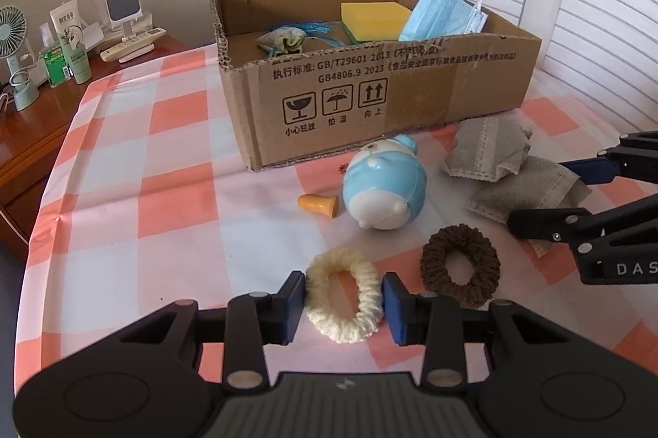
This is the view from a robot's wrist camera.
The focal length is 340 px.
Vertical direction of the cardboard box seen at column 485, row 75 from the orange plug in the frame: up
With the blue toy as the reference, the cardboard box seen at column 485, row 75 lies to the right in the picture.
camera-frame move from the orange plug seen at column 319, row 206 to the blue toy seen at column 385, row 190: 0.034 m to the right, 0.008 m up and 0.029 m back
